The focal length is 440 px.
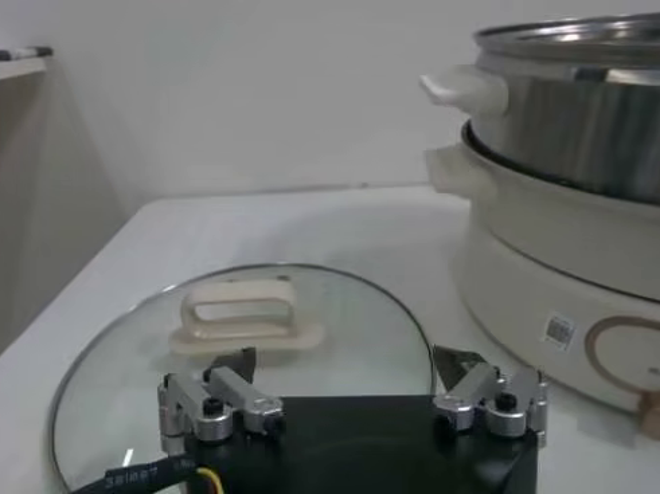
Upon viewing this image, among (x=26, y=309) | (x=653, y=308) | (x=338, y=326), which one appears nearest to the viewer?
(x=653, y=308)

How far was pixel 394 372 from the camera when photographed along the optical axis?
13.22 inches

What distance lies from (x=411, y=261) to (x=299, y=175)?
0.861 ft

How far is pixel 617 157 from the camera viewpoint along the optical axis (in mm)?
228

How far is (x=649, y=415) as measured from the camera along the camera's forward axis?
10.05 inches

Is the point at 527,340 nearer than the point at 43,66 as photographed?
Yes

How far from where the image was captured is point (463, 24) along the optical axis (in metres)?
0.57

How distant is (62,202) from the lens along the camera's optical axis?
2.262 ft

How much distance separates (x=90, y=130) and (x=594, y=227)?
65.2 centimetres

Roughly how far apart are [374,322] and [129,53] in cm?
49.3

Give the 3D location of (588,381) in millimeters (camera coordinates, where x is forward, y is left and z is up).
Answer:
(283, -164, -86)

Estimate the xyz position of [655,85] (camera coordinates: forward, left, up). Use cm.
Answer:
(20.6, -14.9, 7.4)

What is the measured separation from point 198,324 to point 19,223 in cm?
55.0

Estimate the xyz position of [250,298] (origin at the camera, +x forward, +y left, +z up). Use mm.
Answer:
(325, 59, -38)

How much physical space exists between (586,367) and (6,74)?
66.3 centimetres

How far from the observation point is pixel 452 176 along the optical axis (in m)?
0.32

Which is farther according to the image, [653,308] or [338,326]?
[338,326]

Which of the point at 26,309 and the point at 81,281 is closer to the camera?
the point at 81,281

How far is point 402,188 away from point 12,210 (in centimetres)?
61.9

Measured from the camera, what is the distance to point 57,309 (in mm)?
444

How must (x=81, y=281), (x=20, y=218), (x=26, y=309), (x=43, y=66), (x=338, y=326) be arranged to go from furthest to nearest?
(x=26, y=309) > (x=20, y=218) > (x=43, y=66) > (x=81, y=281) > (x=338, y=326)

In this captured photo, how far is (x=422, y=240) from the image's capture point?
1.712 ft

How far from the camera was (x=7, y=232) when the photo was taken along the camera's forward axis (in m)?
0.71
